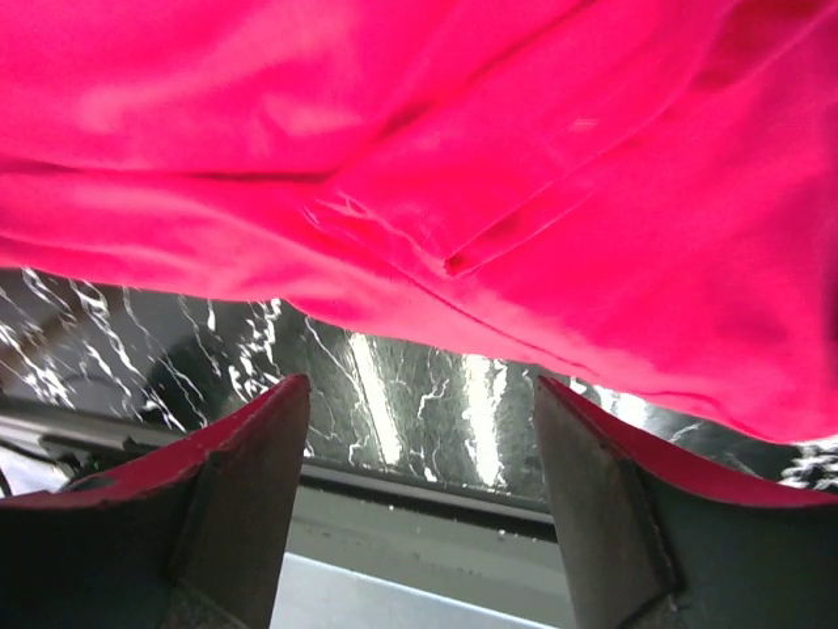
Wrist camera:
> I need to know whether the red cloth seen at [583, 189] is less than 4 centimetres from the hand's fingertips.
no
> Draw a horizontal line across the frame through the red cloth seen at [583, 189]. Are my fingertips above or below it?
below
